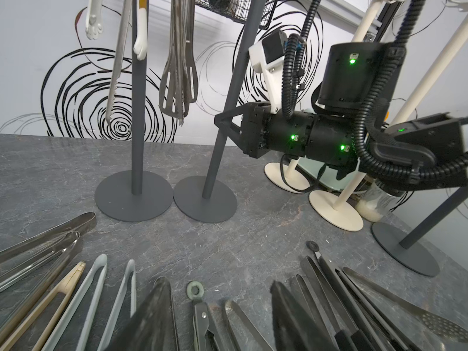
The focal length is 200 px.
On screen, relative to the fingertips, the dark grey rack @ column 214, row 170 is higher.
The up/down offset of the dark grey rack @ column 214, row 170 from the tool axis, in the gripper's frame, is 75mm down.
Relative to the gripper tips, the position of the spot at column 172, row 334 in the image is lower.
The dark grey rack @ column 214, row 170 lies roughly 300mm from the fingertips.
